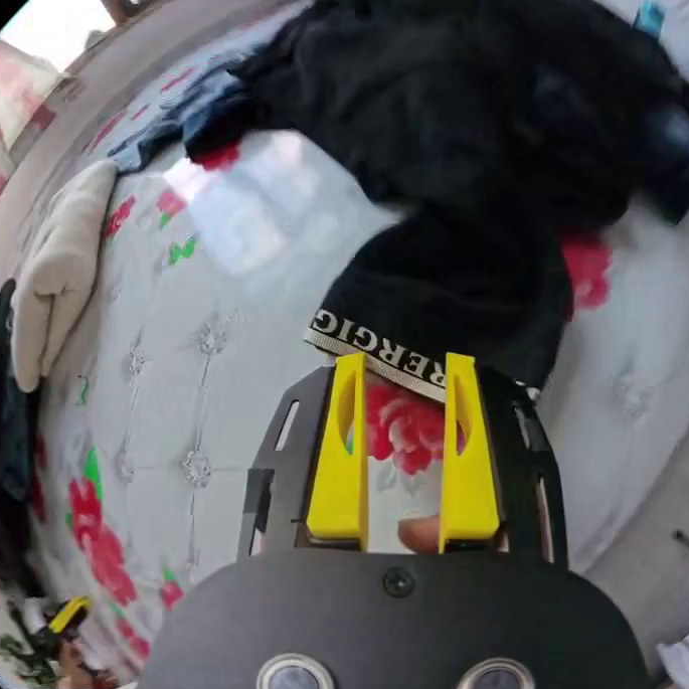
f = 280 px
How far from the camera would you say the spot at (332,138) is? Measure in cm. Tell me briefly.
The spot at (332,138) appears at a camera distance of 27.5 cm.
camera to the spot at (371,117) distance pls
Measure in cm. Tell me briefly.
In camera coordinates, the spot at (371,117) has a depth of 22.3 cm.
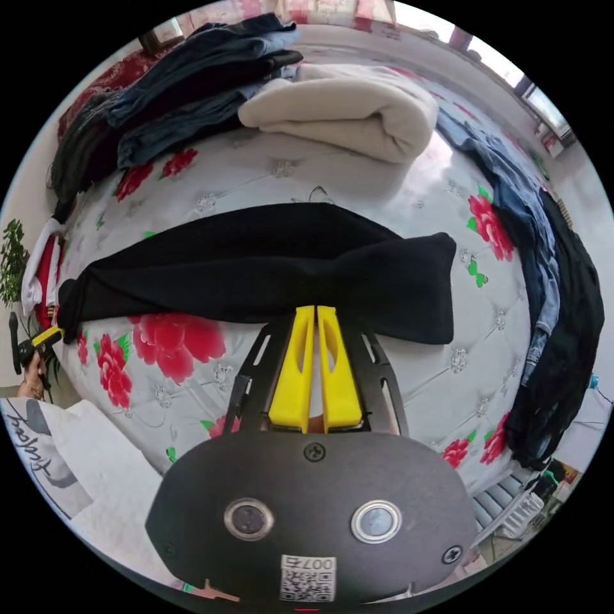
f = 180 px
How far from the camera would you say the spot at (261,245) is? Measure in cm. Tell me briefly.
The spot at (261,245) appears at a camera distance of 20.1 cm.
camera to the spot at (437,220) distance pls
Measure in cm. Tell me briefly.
In camera coordinates, the spot at (437,220) has a depth of 21.3 cm.
